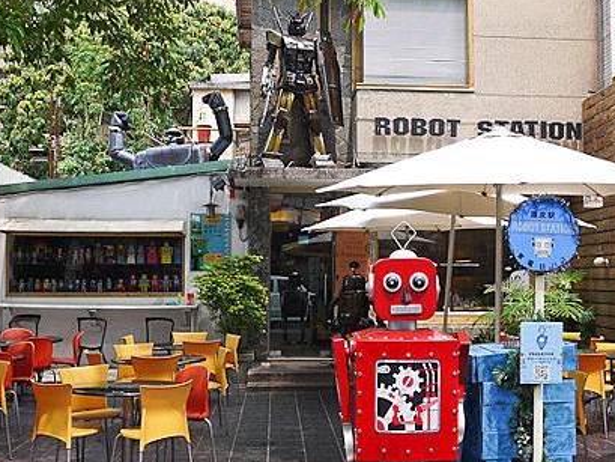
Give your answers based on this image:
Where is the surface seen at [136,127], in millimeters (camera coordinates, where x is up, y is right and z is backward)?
(2990, -4940, -23221)

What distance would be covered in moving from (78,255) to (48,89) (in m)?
10.7

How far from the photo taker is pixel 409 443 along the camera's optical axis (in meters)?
4.32

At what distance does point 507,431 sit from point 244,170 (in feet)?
24.2

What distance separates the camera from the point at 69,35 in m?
23.0

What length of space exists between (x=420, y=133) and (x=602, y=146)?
2600mm

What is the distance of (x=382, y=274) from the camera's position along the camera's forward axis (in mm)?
4527

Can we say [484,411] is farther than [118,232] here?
No

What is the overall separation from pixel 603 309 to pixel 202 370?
6610 millimetres

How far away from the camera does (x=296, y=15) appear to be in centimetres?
1213

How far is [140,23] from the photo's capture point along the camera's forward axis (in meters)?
9.23

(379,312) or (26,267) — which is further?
(26,267)

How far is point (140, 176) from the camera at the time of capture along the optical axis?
1343 centimetres

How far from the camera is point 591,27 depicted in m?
12.3

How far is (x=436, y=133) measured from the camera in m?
11.9

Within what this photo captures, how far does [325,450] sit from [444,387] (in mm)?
3327

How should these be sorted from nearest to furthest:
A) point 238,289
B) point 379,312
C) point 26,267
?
point 379,312
point 238,289
point 26,267

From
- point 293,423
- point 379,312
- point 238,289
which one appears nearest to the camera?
point 379,312

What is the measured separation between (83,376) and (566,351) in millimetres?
3744

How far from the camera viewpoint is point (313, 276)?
41.2 ft

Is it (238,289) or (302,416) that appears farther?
(238,289)

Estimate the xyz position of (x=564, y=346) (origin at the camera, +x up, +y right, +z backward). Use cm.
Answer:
(-72, 160, -490)

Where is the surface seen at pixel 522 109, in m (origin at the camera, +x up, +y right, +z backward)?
(1.86, 3.28, -12.08)
